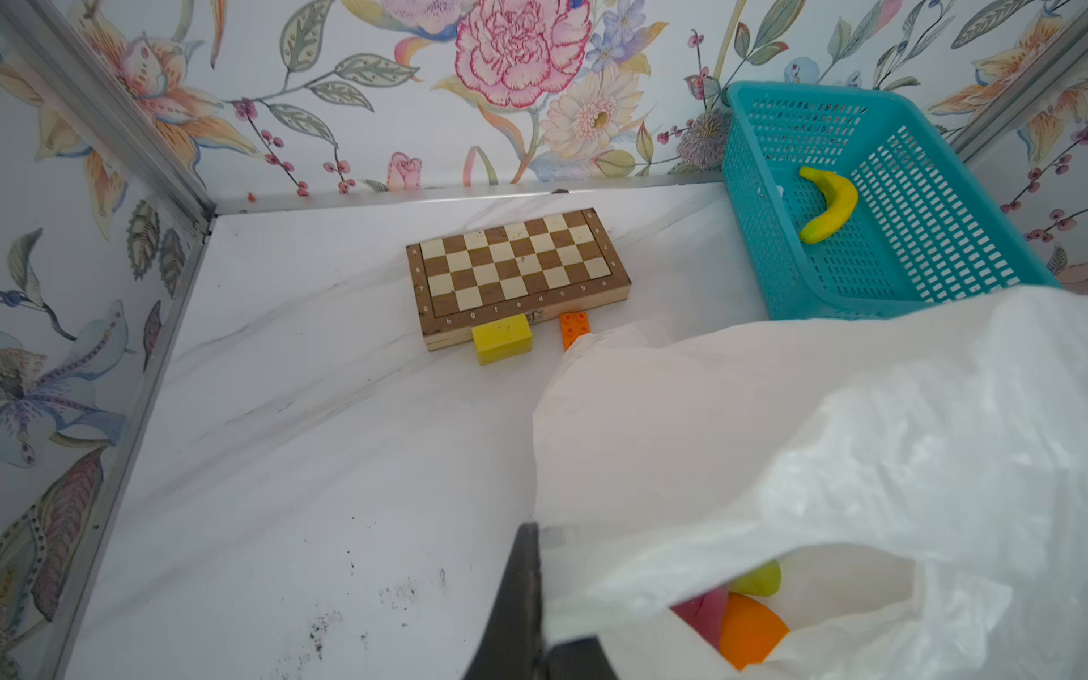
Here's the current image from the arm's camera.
Q: If the goal is to get the basket @ (927, 244) farther from the photo's vertical midline, should I tap its right or left side?
A: left
Q: Which direction would be a mistaken instruction for sliding from the orange studded block @ (576, 322) over to the banana in this image, right or left?
A: left
Q: If the photo were cut vertically halfway between the orange studded block @ (576, 322) and the banana, would the orange studded block @ (576, 322) be on the left or right piece?
A: left
